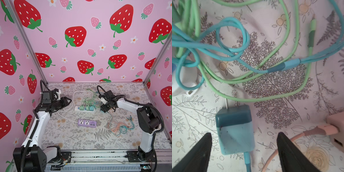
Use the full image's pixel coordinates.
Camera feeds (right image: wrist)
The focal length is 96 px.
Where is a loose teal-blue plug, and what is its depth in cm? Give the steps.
Pixel: (235, 129)
Edge pixels: (218, 138), (253, 133)
Size in pixels = √((253 - 218)² + (138 - 133)²) = 35 px
True size ≈ 3.9 cm
Distance from the camera = focal length · true size / size in pixels = 96 · 3.9 / 35 = 10.7 cm
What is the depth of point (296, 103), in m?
0.136
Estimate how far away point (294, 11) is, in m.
0.133
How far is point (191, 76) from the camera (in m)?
0.119
